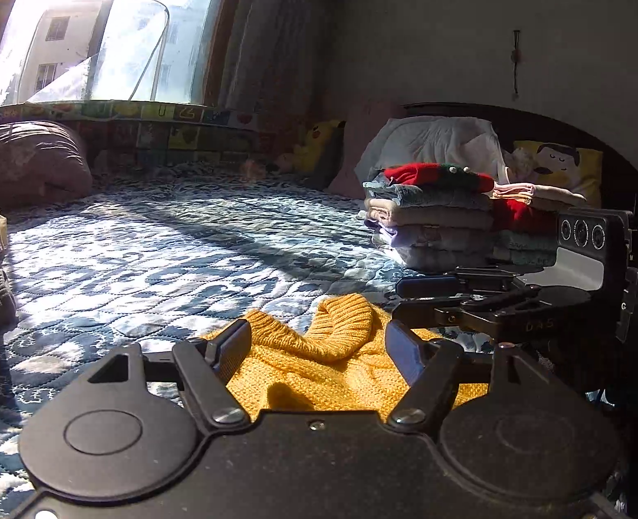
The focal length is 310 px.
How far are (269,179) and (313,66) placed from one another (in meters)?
0.873

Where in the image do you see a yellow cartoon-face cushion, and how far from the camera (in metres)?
[561,162], 0.761 metres

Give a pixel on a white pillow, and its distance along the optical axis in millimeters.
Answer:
(437, 142), 959 millimeters

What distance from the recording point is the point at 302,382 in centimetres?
16.0

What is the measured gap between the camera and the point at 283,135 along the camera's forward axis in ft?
5.899

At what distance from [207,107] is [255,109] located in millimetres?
306

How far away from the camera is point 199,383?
71mm

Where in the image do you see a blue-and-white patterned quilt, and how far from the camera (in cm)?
[162, 253], 45.6 cm

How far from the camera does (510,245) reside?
0.503 metres

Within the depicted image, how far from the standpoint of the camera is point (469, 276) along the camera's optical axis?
0.785ft

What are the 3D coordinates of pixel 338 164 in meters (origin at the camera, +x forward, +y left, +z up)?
(1.613, -0.106, 0.515)

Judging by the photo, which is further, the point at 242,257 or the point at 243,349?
the point at 242,257

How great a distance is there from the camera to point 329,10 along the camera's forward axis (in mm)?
1607

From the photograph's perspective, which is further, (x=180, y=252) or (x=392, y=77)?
(x=392, y=77)

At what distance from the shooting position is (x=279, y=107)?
170.4 cm

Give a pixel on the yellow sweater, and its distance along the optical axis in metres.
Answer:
(318, 372), 0.170 metres

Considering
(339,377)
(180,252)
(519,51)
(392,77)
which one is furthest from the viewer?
(392,77)

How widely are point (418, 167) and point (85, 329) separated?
21.33 inches

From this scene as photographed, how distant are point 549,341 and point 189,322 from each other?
0.306 m

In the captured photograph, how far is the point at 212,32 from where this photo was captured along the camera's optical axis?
1310mm

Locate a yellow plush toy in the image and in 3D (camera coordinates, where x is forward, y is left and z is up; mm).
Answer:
[318, 142], at (1716, 1, 690)

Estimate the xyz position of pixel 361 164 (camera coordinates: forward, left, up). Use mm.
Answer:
(1324, -190, 429)
